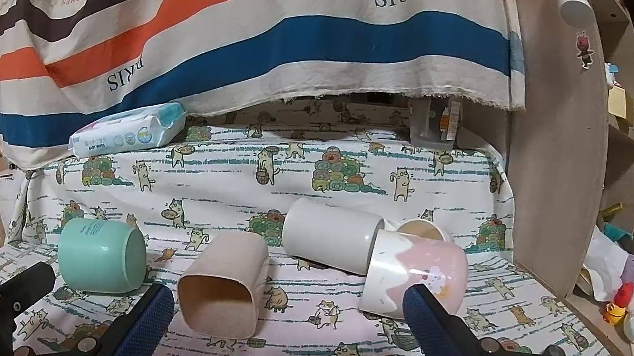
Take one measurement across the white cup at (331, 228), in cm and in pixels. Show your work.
Real size ≈ 7.0 cm
Endpoints: (322, 263), (338, 207)
Apparent size = √((338 - 322)² + (263 - 207)²) = 58 px
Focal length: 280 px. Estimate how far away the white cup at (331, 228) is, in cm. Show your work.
Distance from the camera = focal length × real size / apparent size = 280 × 7.0 / 58 = 33.8 cm
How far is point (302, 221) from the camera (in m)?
0.33
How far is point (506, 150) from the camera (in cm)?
35.5
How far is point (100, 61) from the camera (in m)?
0.38
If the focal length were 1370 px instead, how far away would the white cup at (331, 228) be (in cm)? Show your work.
Distance from the camera = focal length × real size / apparent size = 1370 × 7.0 / 58 = 165.3 cm
